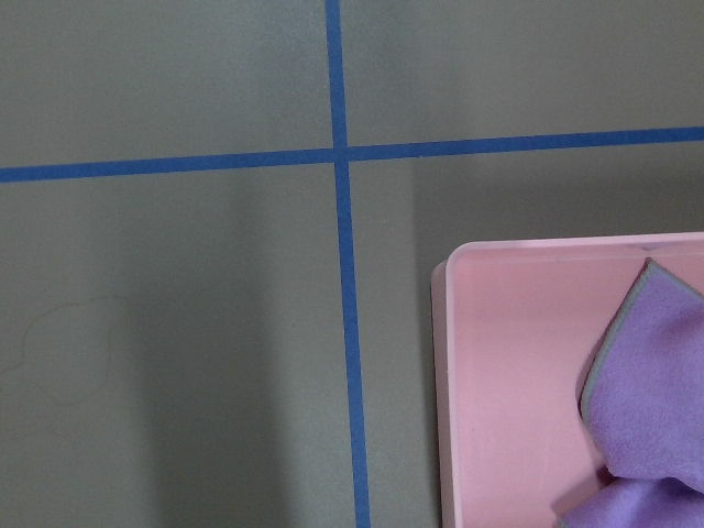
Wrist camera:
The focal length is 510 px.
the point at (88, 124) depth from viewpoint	354 millimetres
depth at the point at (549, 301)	353 millimetres
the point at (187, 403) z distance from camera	354 millimetres
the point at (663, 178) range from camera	359 millimetres
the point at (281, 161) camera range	356 millimetres
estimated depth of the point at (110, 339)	353 millimetres
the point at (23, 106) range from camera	354 millimetres
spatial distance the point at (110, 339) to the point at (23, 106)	174 millimetres
